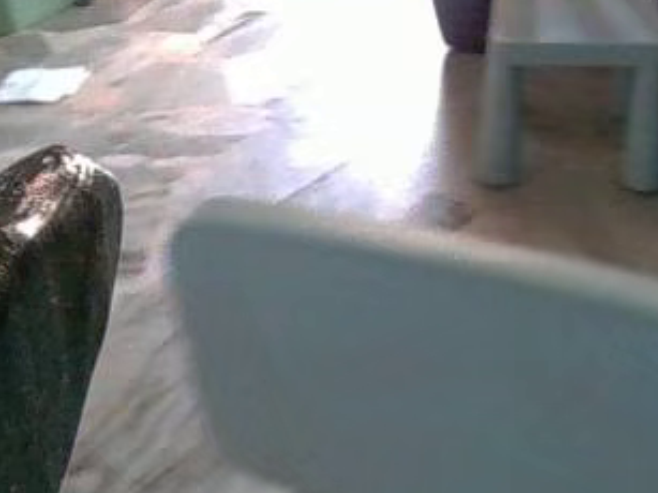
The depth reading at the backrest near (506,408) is 42.2 centimeters.
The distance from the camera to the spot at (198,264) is 46.6 centimeters.
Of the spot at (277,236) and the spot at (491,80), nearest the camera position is the spot at (277,236).
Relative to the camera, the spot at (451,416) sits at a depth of 44.0 centimeters.
